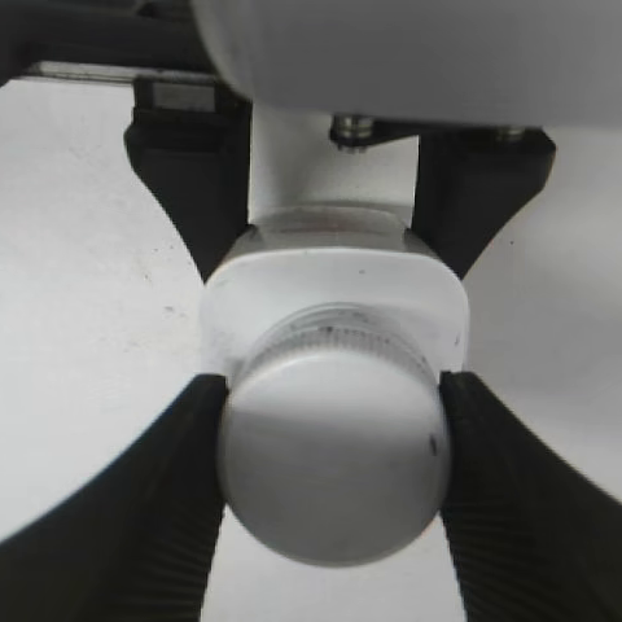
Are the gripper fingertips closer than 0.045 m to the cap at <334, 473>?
yes
